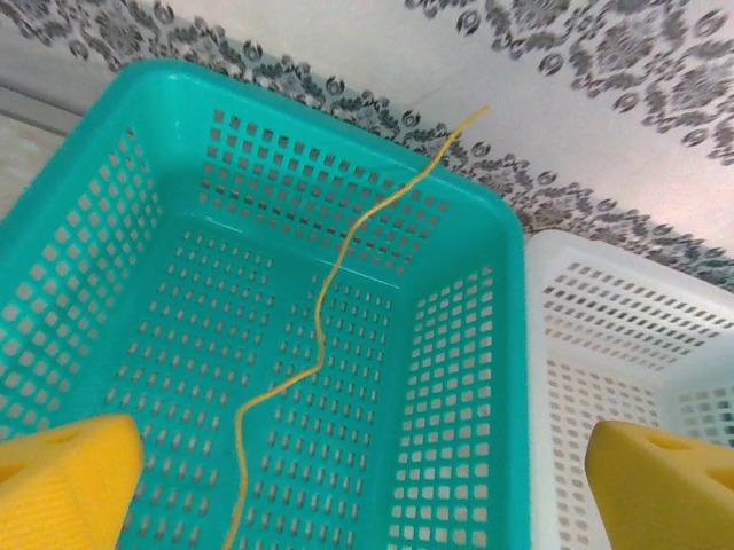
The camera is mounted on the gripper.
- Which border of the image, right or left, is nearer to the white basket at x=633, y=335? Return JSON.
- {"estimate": "right"}
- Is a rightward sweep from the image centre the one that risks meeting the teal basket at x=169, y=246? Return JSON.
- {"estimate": "no"}
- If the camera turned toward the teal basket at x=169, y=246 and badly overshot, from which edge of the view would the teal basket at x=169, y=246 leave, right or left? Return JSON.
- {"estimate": "right"}
